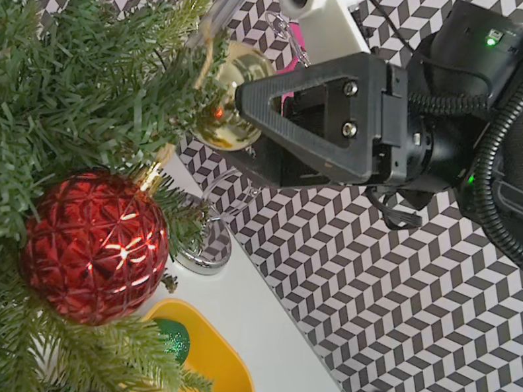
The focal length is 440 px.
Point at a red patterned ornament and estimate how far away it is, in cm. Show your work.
Position in the image: (96, 252)
Edges: (42, 197), (150, 296)
Size in pixels = √((150 - 42)² + (296 - 197)²) = 147 px
Physical size ≈ 5.1 cm
Depth = focal length · physical size / size in pixels = 440 · 5.1 / 147 = 15.3 cm
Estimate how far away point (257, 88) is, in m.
0.222
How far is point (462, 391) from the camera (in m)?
0.700
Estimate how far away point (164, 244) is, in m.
0.172
